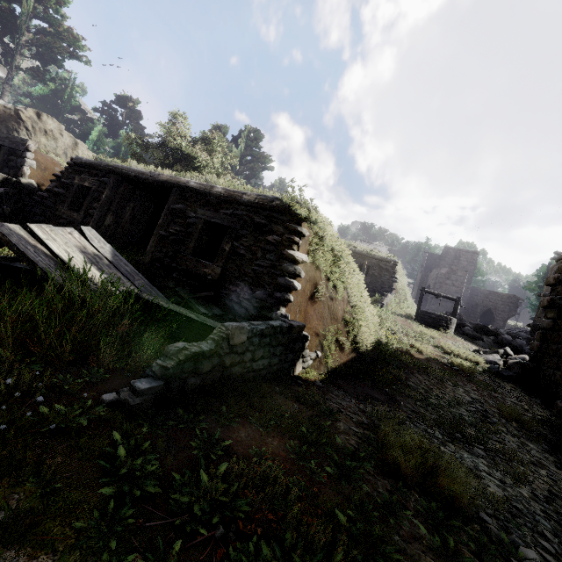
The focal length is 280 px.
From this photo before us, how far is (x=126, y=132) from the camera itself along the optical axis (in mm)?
35188

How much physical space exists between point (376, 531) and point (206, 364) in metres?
1.98

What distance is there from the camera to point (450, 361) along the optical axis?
9.88 meters

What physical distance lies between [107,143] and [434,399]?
3716 cm

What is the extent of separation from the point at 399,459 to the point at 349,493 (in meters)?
0.77

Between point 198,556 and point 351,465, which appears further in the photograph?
point 351,465

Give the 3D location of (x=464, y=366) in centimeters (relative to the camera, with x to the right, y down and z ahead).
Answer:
(619, 289, 950)

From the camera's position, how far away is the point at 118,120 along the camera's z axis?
35750 mm

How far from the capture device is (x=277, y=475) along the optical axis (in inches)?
88.4

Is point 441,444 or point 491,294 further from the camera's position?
point 491,294

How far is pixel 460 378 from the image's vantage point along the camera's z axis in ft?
28.1

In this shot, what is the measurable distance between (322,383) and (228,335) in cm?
249

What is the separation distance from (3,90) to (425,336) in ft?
128

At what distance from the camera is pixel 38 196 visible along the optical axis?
883cm

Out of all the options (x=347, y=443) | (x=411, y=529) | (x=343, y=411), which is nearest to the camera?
(x=411, y=529)

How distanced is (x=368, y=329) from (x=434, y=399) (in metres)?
2.14

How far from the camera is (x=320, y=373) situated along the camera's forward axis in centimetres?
559

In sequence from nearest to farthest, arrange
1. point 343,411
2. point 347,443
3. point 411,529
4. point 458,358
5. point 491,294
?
point 411,529 → point 347,443 → point 343,411 → point 458,358 → point 491,294

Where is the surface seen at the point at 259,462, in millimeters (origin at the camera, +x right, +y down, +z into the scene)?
(-173, 1462, 2266)

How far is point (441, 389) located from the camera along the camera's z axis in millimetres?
7340

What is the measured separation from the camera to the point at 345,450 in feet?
9.75

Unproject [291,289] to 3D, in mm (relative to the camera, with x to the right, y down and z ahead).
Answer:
(186, 142, 4770)
